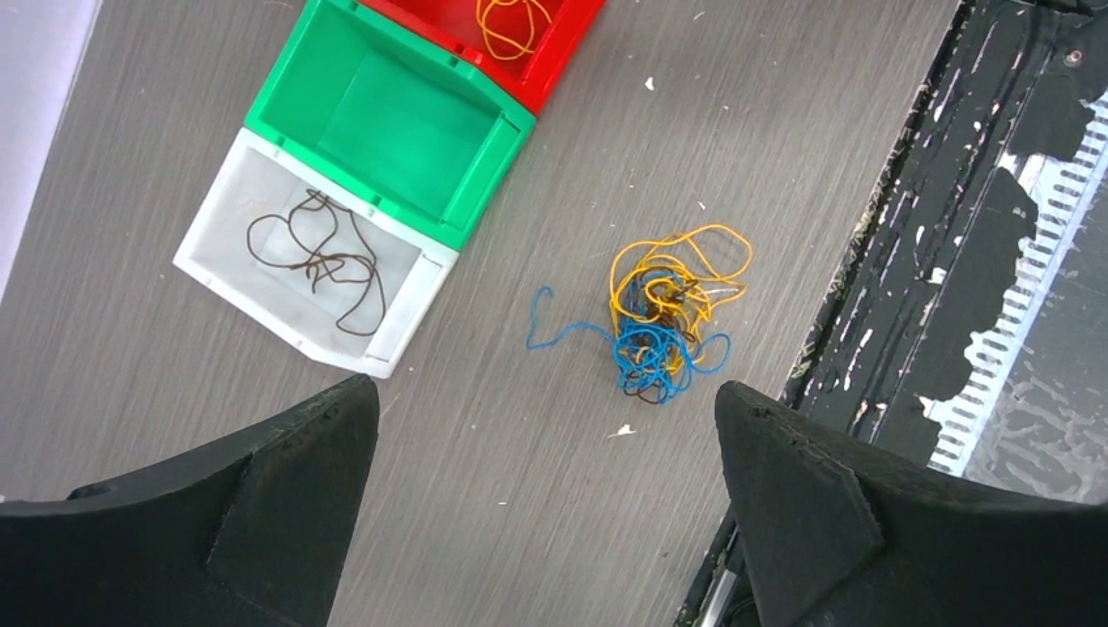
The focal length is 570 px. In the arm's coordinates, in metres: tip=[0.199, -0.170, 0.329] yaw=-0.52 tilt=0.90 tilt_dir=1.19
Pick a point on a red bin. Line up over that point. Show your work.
Red bin: pixel (555, 46)
Spot straight below the gripper: (614, 345)
Gap right in the picture ≈ -0.042 m
Gap up in the picture ≈ 0.226 m
Picture right, in the arm's axes = (cos(yaw), sin(yaw)) = (cos(-0.52), sin(-0.52)) = (0.868, -0.497)
Picture up, in the arm's axes = (-sin(yaw), cos(yaw)) = (0.497, 0.868)
Move = gap right × picture right + gap up × picture up = -0.042 × (0.868, -0.497) + 0.226 × (0.497, 0.868) = (0.076, 0.217) m
Target = tip + move = (0.199, -0.170) + (0.076, 0.217) = (0.275, 0.047) m
Length of the move = √(0.076² + 0.217²) = 0.230 m
Already lined up (within 0.02 m)? 0.230 ≥ 0.02, so no
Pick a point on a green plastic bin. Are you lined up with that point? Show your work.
Green plastic bin: pixel (393, 118)
Spot straight below the gripper: (614, 345)
Gap right in the picture ≈ -0.188 m
Gap up in the picture ≈ 0.192 m
Picture right, in the arm's axes = (cos(yaw), sin(yaw)) = (cos(-0.52), sin(-0.52)) = (0.868, -0.497)
Picture up, in the arm's axes = (-sin(yaw), cos(yaw)) = (0.497, 0.868)
Move = gap right × picture right + gap up × picture up = -0.188 × (0.868, -0.497) + 0.192 × (0.497, 0.868) = (-0.068, 0.260) m
Target = tip + move = (0.199, -0.170) + (-0.068, 0.260) = (0.131, 0.090) m
Length of the move = √((-0.068)² + 0.260²) = 0.269 m
Lined up (within 0.02 m)? 0.269 ≥ 0.02, so no
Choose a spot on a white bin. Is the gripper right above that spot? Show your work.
White bin: pixel (263, 183)
Spot straight below the gripper: (614, 345)
Gap right in the picture ≈ -0.279 m
Gap up in the picture ≈ 0.129 m
Picture right, in the arm's axes = (cos(yaw), sin(yaw)) = (cos(-0.52), sin(-0.52)) = (0.868, -0.497)
Picture up, in the arm's axes = (-sin(yaw), cos(yaw)) = (0.497, 0.868)
Move = gap right × picture right + gap up × picture up = -0.279 × (0.868, -0.497) + 0.129 × (0.497, 0.868) = (-0.178, 0.251) m
Target = tip + move = (0.199, -0.170) + (-0.178, 0.251) = (0.021, 0.081) m
Length of the move = √((-0.178)² + 0.251²) = 0.308 m
Lined up (within 0.02 m)? 0.308 ≥ 0.02, so no
